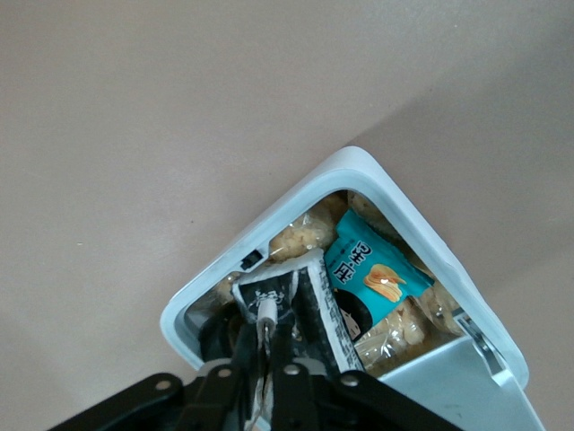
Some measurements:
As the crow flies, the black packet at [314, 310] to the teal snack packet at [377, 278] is 0.037 metres.
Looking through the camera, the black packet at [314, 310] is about 0.174 metres away.
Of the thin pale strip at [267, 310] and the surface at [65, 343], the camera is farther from the surface at [65, 343].
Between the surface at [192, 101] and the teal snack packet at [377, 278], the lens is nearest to the teal snack packet at [377, 278].
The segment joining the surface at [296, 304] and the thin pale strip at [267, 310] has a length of 0.019 metres.
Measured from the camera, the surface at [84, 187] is 0.324 metres away.
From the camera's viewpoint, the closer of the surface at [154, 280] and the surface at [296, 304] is the surface at [296, 304].
